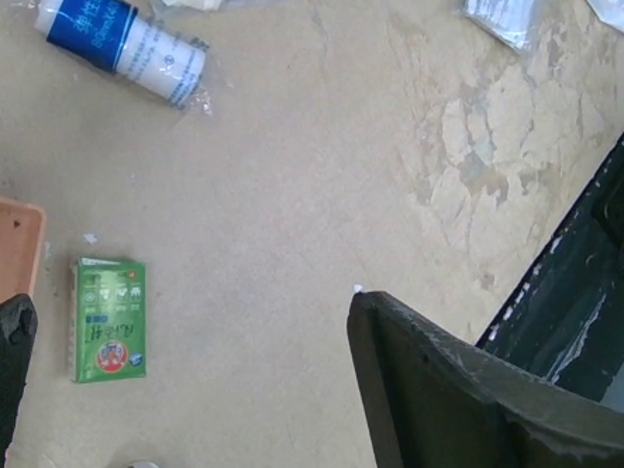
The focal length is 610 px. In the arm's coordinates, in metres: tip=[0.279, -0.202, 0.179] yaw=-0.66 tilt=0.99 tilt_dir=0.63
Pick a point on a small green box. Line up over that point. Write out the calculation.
Small green box: pixel (110, 317)
Spot straight below the gripper: (93, 286)
Gap right in the image ~ 0.009 m
Gap up in the image ~ -0.015 m
Image right, in the arm's axes = (cos(yaw), sin(yaw)) = (cos(-0.66), sin(-0.66)) = (0.790, -0.613)
Image up, in the arm's axes = (-sin(yaw), cos(yaw)) = (0.613, 0.790)
Move = gap right * image right + gap up * image up = 0.009 * (0.790, -0.613) + (-0.015) * (0.613, 0.790) = (-0.002, -0.017) m
Target = tip + move = (0.279, -0.202) + (-0.002, -0.017) = (0.277, -0.219) m
Length of the move = sqrt((-0.002)**2 + (-0.017)**2) = 0.017 m
Already lined up (within 0.02 m)? 0.017 < 0.02, so yes
